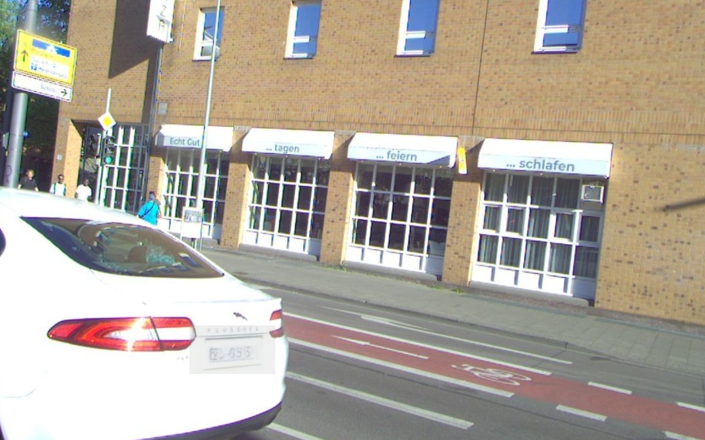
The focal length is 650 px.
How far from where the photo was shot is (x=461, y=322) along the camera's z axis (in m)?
12.6

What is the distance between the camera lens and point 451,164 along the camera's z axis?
17.5 metres

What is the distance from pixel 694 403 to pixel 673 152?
8538mm

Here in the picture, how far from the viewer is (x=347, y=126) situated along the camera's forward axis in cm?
1936

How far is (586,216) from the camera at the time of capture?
16.4m

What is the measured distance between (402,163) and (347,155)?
1.99 meters

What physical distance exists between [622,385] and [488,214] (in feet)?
30.1

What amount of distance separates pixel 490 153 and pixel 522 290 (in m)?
3.46

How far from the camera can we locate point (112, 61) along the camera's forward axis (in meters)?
24.5

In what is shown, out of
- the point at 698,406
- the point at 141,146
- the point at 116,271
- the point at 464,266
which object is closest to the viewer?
the point at 116,271

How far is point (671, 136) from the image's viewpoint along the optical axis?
1537cm

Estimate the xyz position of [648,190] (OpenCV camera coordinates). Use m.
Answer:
(6.84, -0.66, 15.53)

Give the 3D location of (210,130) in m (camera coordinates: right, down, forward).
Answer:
(-4.81, -2.90, 21.66)

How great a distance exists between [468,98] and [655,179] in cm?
499

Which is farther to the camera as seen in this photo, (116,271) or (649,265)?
(649,265)

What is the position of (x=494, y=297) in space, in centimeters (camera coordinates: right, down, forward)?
(364, 191, 1701)

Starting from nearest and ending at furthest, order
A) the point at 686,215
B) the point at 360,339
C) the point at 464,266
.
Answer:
the point at 360,339 < the point at 686,215 < the point at 464,266

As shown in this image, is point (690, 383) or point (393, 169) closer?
point (690, 383)

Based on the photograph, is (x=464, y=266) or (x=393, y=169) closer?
(x=464, y=266)

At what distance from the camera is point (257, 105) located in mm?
20951

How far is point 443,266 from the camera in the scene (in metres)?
18.0

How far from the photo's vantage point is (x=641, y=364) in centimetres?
1108

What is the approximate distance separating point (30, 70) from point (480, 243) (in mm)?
15079
